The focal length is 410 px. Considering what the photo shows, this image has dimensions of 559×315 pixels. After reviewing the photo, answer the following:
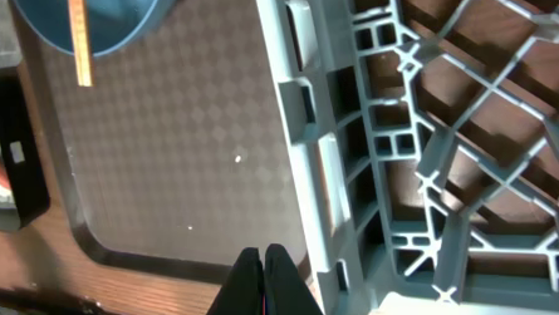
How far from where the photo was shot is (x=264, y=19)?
178 mm

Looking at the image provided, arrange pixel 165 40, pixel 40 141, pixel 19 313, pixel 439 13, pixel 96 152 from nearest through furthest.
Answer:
pixel 439 13
pixel 165 40
pixel 96 152
pixel 40 141
pixel 19 313

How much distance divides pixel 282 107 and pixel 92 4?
10.22 inches

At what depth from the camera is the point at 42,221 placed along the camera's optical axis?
49.4cm

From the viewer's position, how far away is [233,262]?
0.363m

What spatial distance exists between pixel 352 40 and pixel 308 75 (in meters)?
0.065

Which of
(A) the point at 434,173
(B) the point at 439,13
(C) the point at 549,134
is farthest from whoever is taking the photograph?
(B) the point at 439,13

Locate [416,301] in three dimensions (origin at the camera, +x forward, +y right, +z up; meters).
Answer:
(0.264, 0.084, -0.089)

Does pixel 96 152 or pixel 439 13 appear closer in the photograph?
pixel 439 13

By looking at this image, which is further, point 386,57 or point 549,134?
point 386,57

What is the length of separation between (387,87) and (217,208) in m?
0.177

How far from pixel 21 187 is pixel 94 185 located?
3.83 inches

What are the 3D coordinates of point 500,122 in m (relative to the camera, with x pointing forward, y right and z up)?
(0.239, 0.126, 0.020)

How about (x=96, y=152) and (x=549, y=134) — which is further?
(x=96, y=152)

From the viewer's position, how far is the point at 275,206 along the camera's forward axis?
0.324 metres

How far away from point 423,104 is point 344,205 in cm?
8.4

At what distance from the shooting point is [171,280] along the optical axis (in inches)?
15.46

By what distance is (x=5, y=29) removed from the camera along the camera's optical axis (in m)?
0.398

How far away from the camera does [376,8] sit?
0.235 meters

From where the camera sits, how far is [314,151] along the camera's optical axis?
0.639ft

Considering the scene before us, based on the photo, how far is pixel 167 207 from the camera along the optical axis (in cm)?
38.0

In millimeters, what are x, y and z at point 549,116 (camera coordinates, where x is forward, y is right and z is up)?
(216, 138, 22)

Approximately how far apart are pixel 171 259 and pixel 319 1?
0.951 feet
